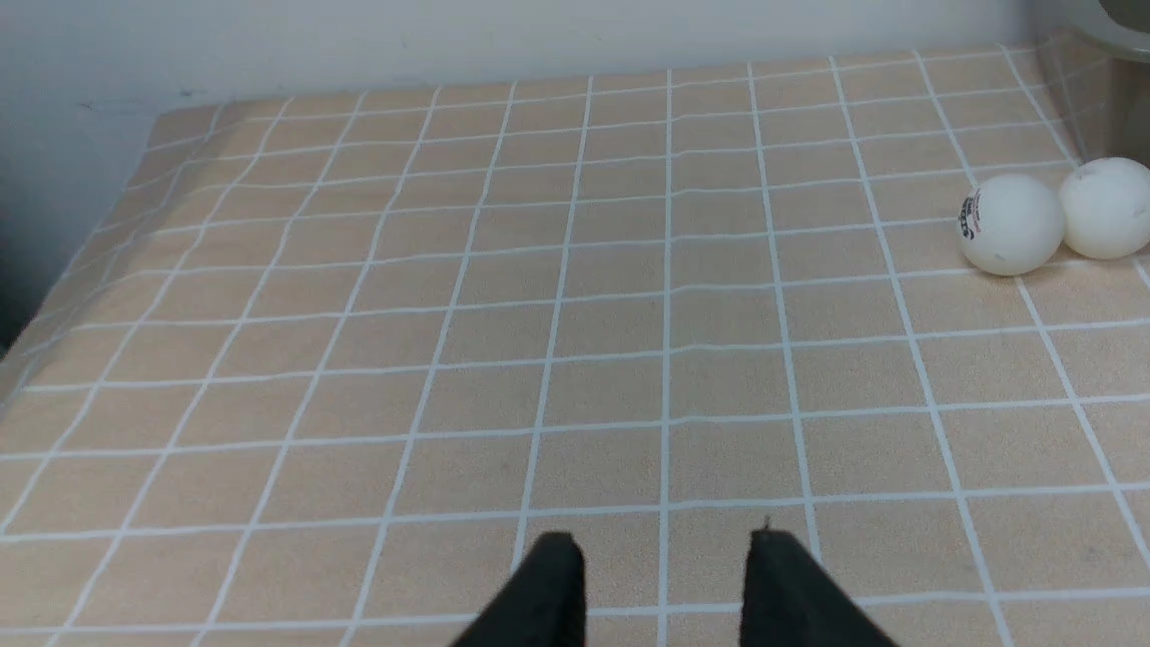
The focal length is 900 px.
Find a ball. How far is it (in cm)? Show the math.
Pixel: (1013, 213)
Endpoints: (1002, 174), (1020, 274)
Size in pixels = sqrt((1020 - 1002)^2 + (274 - 174)^2) = 102 px
Physical size: about 4.0 cm
Depth = focal length * physical size / size in pixels = 900 * 4.0 / 102 = 35.3 cm
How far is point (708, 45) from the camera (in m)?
0.550
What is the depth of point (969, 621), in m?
0.260
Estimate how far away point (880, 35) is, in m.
0.540
